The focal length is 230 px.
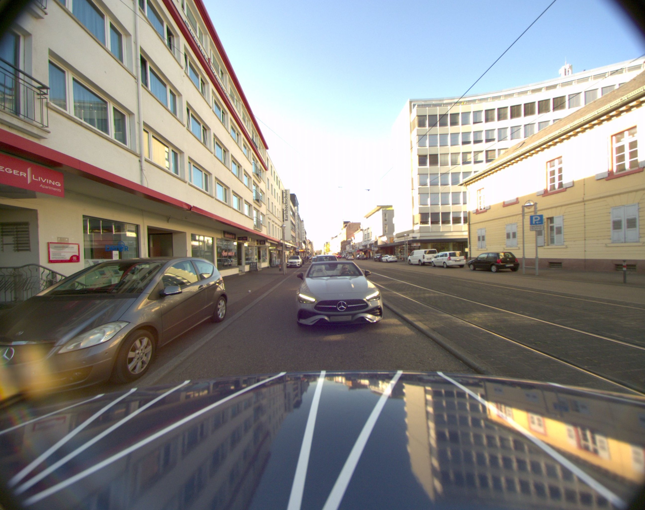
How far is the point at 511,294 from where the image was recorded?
26.6 ft

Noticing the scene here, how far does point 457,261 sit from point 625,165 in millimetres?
11336

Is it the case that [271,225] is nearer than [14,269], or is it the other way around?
[14,269]

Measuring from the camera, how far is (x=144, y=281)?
4.58 m

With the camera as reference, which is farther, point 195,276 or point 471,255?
point 471,255

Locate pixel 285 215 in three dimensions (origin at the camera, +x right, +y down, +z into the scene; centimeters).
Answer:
(-748, -823, 4386)

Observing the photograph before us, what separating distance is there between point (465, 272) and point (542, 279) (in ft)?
18.5

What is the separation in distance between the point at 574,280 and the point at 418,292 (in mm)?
9305

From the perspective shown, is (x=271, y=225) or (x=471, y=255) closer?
(x=471, y=255)

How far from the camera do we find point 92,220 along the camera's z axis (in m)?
6.54

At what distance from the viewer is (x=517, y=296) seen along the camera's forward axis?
7.68m

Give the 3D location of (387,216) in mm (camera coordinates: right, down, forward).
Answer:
(16227, -10323, 57561)

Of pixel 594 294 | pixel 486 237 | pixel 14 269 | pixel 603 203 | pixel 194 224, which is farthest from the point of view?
pixel 486 237

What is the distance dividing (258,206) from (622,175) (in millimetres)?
26682

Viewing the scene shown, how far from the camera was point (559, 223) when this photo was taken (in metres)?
15.5

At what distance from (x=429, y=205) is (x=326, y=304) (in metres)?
38.4

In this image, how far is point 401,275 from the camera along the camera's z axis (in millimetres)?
16235

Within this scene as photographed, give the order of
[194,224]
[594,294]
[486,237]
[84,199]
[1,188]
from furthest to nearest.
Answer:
[486,237]
[194,224]
[594,294]
[84,199]
[1,188]

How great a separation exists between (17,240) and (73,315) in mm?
4692

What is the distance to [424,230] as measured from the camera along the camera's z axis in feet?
122

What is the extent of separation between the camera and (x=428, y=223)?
3757 cm

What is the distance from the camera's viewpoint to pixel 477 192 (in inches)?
918

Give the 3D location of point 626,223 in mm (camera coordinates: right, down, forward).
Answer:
(16234, -1811, 12143)
